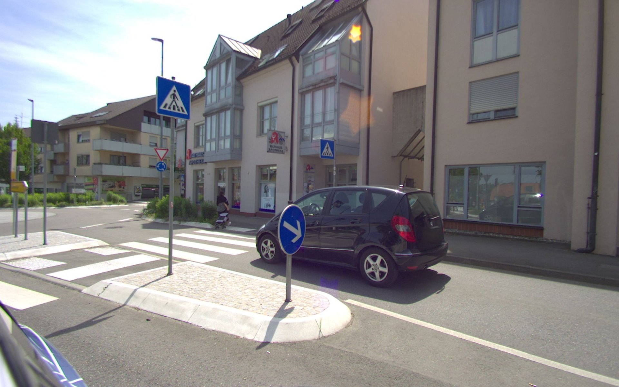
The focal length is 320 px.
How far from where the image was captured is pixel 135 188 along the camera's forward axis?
137 feet

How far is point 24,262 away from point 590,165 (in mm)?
12933

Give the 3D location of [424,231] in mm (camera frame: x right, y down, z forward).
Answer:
(1757, 563, 4728)

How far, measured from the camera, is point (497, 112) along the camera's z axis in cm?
1033

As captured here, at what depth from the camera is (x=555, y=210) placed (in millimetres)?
9091

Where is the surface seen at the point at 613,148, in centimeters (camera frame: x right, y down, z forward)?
(671, -93, 700)

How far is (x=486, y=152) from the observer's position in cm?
1043

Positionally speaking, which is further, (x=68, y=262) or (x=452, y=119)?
(x=452, y=119)

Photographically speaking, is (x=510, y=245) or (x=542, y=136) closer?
(x=510, y=245)

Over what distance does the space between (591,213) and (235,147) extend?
1539cm

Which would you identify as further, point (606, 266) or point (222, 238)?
point (222, 238)

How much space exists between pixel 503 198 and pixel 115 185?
141ft

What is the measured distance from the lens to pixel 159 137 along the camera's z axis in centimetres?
4311

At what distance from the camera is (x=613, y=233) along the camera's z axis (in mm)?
6960

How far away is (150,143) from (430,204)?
43.2 m

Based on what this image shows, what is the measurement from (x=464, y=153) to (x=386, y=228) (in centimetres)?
769

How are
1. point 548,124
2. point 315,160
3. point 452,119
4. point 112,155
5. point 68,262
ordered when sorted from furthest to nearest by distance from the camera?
point 112,155, point 315,160, point 452,119, point 548,124, point 68,262

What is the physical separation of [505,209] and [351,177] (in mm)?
7727

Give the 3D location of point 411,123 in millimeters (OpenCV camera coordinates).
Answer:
(4962, -3126, 14888)

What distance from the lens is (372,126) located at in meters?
14.6

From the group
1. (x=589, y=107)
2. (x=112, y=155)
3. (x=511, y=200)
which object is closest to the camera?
(x=589, y=107)

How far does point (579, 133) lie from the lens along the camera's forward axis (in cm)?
875

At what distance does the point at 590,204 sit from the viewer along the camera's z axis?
23.8 feet
